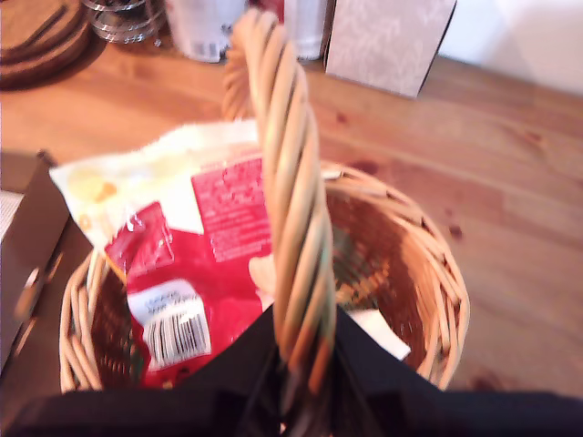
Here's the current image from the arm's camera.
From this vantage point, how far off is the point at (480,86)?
About 50.5 cm.
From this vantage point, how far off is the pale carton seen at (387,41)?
About 43.3 cm.
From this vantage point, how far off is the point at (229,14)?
About 44.4 cm.
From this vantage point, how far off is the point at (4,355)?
About 30.2 cm.
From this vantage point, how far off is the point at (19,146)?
About 40.8 cm.
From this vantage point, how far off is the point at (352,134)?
About 44.9 cm.
